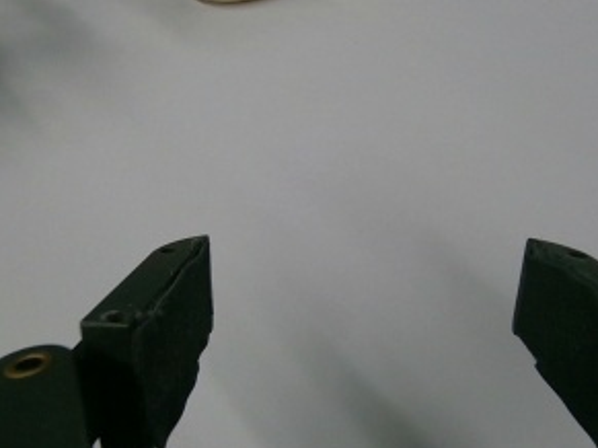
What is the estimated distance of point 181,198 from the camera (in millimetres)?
222

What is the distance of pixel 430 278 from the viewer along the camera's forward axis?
17.5cm

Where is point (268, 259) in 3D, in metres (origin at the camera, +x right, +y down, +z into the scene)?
(-0.013, 0.015, 0.193)

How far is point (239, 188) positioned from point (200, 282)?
0.431 ft

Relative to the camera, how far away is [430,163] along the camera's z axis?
21.0 centimetres

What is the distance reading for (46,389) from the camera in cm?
6.2

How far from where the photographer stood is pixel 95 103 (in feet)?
0.92

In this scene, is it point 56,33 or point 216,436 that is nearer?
point 216,436

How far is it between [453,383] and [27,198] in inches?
8.88

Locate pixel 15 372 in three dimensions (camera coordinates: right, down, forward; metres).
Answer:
(-0.041, 0.021, 0.066)

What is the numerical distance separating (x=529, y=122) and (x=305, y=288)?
139 mm

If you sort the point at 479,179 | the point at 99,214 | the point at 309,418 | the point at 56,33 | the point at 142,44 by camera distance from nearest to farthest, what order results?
the point at 309,418 → the point at 479,179 → the point at 99,214 → the point at 142,44 → the point at 56,33

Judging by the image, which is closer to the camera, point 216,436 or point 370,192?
point 216,436

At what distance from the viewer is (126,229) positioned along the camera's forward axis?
216 mm

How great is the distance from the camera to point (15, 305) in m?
0.20

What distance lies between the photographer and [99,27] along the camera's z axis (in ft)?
1.11

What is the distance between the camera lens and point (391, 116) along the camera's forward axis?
0.23 meters

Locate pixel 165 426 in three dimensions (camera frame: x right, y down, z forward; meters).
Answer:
(-0.022, 0.034, 0.075)

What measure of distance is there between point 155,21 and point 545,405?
33.6 centimetres

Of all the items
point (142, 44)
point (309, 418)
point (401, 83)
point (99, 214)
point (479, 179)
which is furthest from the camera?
point (142, 44)

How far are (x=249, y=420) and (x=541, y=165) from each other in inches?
6.50

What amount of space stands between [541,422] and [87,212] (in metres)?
0.21

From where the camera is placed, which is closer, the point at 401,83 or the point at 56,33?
the point at 401,83
